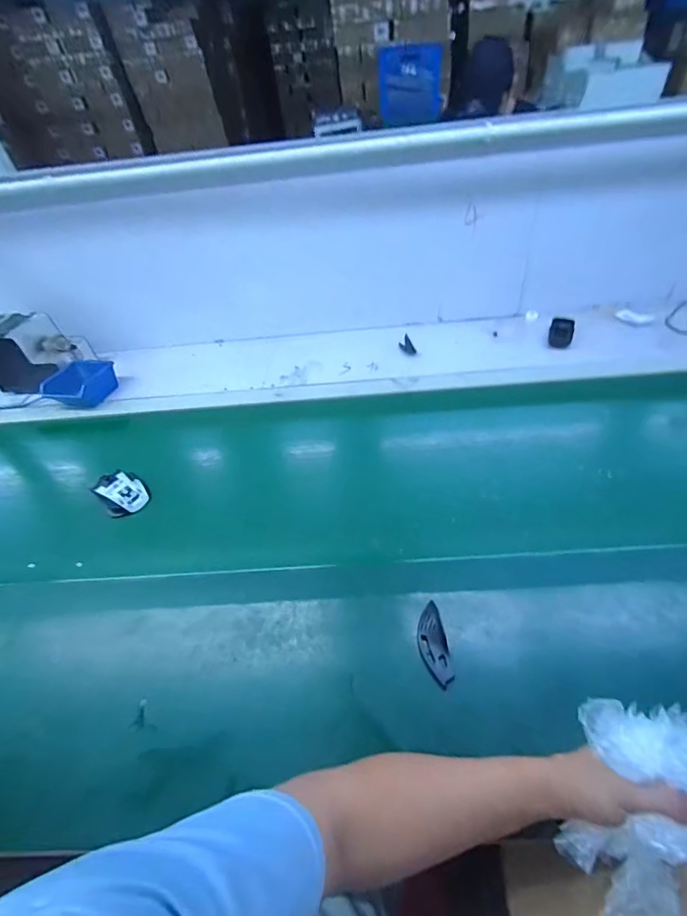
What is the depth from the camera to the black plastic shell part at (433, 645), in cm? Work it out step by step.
Edges: (425, 606), (445, 690)
Real size across the view ≈ 10.9 cm
Size in pixels = sqrt((445 - 425)^2 + (690 - 606)^2) = 86 px
Focal length ≈ 410 px
Distance from the camera = focal length * real size / size in pixels = 410 * 10.9 / 86 = 52.0 cm
